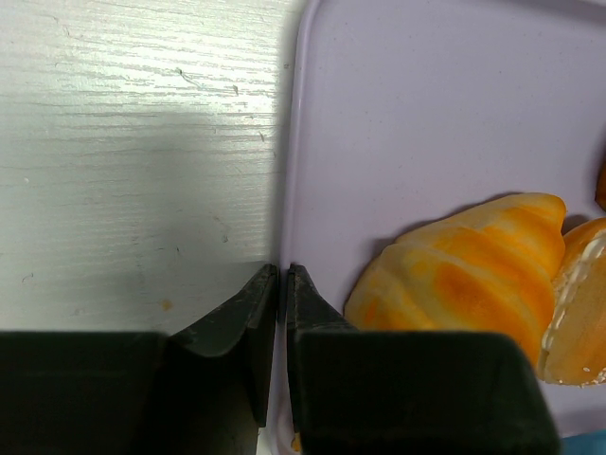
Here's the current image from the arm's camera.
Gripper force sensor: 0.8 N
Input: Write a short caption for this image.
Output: Gripper at the edge of a bread tray
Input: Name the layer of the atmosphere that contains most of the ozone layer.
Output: The stratosphere
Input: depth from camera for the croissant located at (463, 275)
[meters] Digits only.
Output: 0.123
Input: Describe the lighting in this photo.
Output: The light is fairly soft, with a pale glare reflecting off the surface on the left.
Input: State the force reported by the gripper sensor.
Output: The gripper force sensor reads 0.8 N.
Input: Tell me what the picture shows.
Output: A dark gripper is at the rim of a pale purple tray holding a golden croissant-like bread and other food items, on a light wood-grain surface.
